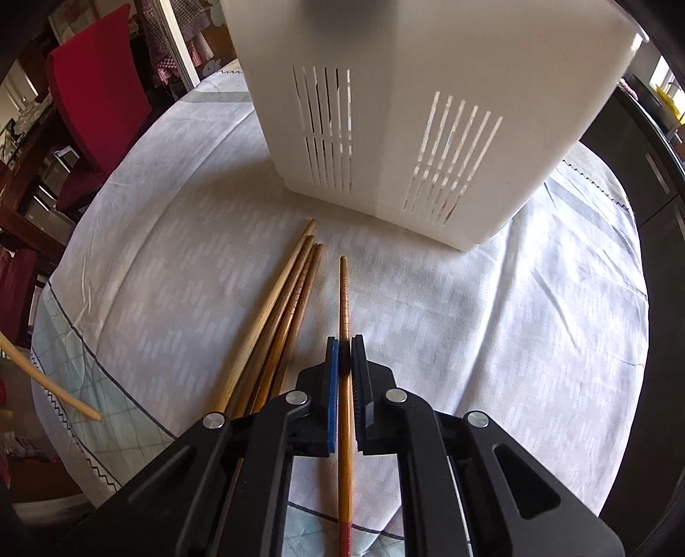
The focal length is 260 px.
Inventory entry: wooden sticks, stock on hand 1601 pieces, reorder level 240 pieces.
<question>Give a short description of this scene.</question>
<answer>A black gripper reaches over a table covered with a pale patterned cloth, with a thin wooden stick between its jaws. More wooden sticks lie close together to the left, and a white plastic container with slots stands at the back. Red seating is visible at the left, and dark cabinets are on the right.</answer>
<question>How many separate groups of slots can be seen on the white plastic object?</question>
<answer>Two groups</answer>
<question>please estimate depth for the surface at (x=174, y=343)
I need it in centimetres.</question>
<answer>13.7 centimetres</answer>
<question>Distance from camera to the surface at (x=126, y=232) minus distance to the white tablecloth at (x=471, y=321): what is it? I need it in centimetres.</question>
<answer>3.2 centimetres</answer>
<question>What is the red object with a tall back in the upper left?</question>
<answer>A chair</answer>
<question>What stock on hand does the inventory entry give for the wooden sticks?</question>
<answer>1601 pieces</answer>
